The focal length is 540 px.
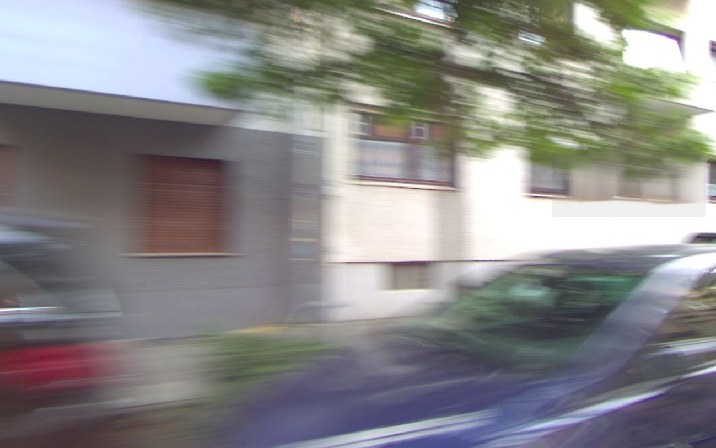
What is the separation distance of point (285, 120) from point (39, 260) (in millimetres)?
4371

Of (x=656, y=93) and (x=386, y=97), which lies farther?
(x=386, y=97)

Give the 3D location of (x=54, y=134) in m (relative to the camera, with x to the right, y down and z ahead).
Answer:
(-3.65, -1.04, 6.88)

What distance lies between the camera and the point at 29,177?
681 cm

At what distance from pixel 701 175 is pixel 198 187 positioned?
1194 cm

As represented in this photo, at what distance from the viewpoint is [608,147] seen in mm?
5666

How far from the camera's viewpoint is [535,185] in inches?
417

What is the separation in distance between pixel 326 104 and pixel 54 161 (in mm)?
3328

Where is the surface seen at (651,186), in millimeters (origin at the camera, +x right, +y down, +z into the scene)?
(6810, -836, 12135)

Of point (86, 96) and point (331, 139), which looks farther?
point (331, 139)

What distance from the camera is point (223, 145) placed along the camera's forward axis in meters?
7.77

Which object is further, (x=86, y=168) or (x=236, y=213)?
(x=236, y=213)

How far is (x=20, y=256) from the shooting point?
2.68 metres

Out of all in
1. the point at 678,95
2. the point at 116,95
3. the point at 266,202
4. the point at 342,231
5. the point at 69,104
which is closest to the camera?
the point at 678,95

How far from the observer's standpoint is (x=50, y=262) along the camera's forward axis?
2.69 metres

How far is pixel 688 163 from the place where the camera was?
5466 millimetres

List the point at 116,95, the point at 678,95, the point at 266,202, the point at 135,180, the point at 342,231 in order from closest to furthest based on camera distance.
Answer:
the point at 678,95 → the point at 116,95 → the point at 135,180 → the point at 266,202 → the point at 342,231

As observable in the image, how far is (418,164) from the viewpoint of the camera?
9.48 m

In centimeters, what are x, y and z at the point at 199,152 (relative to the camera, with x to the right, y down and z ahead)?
(-215, -95, 763)

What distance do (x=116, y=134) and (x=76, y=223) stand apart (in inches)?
46.0

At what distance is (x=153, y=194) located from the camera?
743 cm

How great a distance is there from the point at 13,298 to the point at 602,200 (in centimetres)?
1108

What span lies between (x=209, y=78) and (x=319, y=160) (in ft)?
10.4
